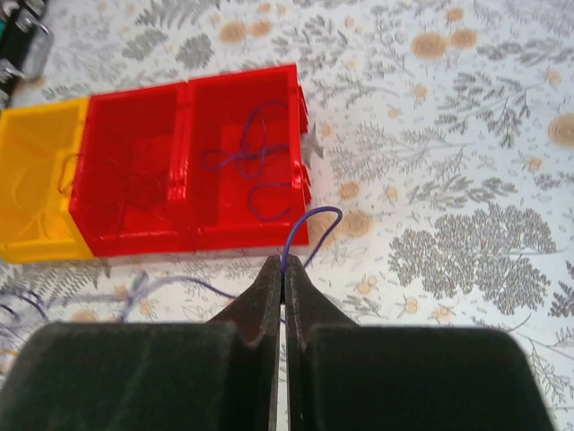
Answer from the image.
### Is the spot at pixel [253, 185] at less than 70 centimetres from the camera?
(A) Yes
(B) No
(A) Yes

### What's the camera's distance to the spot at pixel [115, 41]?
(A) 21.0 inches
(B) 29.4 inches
(A) 21.0 inches

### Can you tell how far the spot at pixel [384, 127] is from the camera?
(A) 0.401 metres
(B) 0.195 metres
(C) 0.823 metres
(A) 0.401 metres

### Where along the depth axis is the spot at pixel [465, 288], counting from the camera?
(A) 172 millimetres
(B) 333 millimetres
(B) 333 millimetres

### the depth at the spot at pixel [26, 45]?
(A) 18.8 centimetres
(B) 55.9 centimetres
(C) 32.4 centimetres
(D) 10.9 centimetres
(B) 55.9 centimetres

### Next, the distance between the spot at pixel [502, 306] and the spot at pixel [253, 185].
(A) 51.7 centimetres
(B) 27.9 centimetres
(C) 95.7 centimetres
(B) 27.9 centimetres

